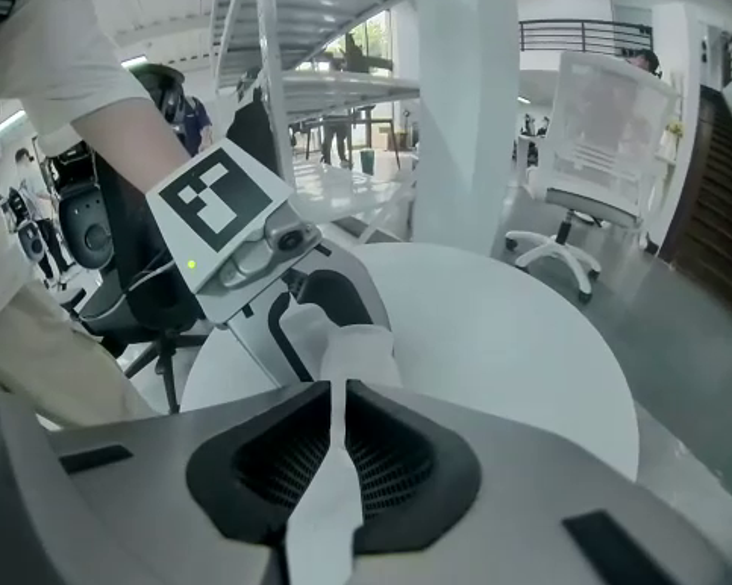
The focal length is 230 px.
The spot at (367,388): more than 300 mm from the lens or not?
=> no
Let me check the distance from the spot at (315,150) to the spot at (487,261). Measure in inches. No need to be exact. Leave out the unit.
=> 156
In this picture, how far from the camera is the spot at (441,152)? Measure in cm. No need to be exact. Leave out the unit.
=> 61
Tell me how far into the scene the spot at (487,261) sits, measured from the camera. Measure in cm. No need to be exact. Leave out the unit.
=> 38
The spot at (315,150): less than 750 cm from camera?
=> yes
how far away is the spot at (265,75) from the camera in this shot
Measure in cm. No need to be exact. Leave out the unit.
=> 37
